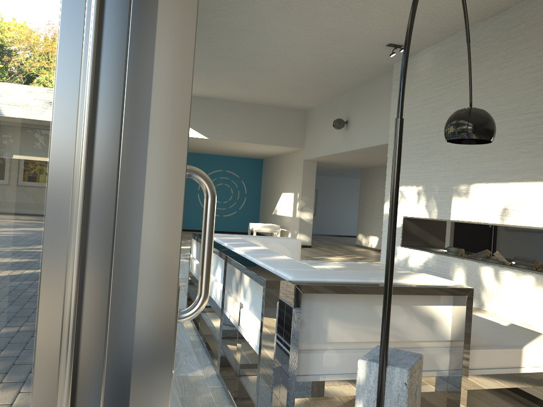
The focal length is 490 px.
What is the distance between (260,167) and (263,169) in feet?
0.41

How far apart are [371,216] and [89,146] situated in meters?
11.4

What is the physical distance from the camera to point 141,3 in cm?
66

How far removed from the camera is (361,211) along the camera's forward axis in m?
12.2

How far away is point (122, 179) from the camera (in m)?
0.66

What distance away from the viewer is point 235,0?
5150 millimetres

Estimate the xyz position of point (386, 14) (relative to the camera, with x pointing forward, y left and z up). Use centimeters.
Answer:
(523, -124, 204)

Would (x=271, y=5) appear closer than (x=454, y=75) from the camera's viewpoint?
Yes

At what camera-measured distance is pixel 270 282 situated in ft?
6.01

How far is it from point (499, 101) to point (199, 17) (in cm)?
344

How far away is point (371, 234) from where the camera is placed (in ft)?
38.0

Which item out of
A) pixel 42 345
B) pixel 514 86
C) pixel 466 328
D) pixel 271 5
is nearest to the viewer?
pixel 42 345

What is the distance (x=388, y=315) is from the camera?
143 centimetres

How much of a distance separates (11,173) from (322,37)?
624 centimetres

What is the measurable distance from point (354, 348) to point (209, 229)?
1.41 m

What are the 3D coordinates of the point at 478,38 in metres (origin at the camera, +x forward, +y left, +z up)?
(5.27, -2.24, 1.79)

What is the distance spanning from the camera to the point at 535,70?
450 cm

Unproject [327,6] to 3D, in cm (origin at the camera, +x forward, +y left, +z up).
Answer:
(514, -59, 208)

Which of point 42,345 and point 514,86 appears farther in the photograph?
point 514,86

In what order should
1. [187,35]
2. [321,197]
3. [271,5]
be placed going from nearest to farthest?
1. [187,35]
2. [271,5]
3. [321,197]

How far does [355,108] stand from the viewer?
8485 millimetres

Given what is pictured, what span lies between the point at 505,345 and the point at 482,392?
0.59m

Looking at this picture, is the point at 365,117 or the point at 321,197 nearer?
the point at 365,117
